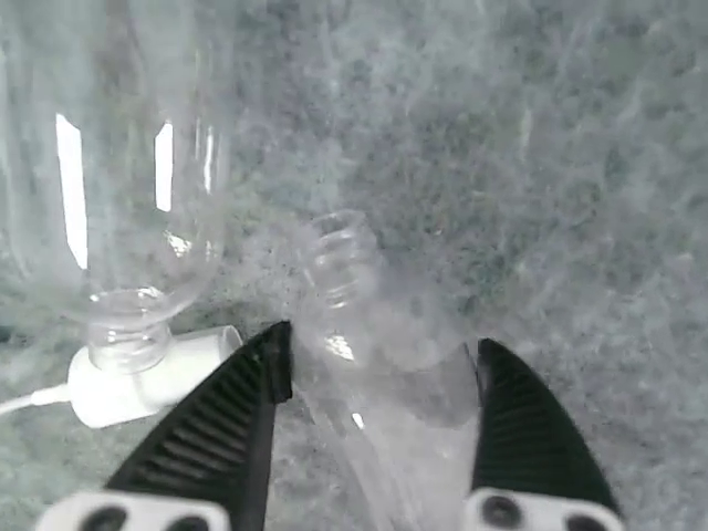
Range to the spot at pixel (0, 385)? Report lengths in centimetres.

Approximately 15.0 centimetres

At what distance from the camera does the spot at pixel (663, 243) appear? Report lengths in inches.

Approximately 5.1 inches

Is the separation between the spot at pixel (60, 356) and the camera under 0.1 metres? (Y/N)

N

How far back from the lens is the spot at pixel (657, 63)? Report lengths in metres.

Approximately 0.113 metres

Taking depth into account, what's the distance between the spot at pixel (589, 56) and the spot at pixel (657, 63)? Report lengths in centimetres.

Approximately 1.6 centimetres

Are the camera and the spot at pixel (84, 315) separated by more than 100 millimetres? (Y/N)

Y

